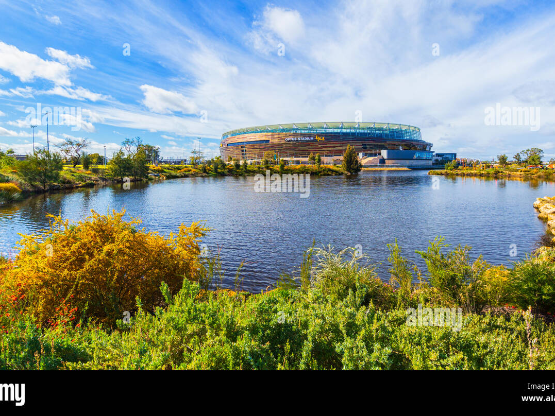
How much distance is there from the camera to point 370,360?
3.12m

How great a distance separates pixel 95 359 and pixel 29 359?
2.27 ft

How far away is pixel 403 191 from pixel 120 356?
4839 cm

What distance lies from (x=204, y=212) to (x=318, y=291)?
76.7 feet

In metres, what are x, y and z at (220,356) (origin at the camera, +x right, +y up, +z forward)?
(-0.63, -1.64, 3.26)

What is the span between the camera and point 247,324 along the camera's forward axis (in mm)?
3768

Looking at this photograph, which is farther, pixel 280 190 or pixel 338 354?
pixel 280 190

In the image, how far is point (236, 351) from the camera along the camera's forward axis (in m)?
3.27

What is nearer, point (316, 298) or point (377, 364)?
point (377, 364)

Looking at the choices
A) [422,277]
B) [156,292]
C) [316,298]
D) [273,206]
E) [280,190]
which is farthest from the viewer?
[280,190]

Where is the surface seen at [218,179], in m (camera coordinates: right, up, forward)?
(-15.41, 7.31, 76.99)

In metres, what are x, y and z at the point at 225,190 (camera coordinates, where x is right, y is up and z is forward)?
(-8.52, 2.82, 48.45)

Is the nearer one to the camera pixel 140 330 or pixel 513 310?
pixel 140 330

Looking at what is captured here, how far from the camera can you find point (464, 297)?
6480 millimetres

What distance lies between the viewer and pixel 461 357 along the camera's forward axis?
331cm

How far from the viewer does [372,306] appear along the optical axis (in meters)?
5.05

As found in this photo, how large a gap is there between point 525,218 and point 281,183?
5031 centimetres

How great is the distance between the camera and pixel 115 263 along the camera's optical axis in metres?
6.08

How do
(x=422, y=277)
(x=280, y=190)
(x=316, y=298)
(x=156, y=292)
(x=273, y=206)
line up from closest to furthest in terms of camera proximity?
(x=316, y=298), (x=156, y=292), (x=422, y=277), (x=273, y=206), (x=280, y=190)

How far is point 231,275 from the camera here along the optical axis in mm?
12476

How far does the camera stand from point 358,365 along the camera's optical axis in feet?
10.4
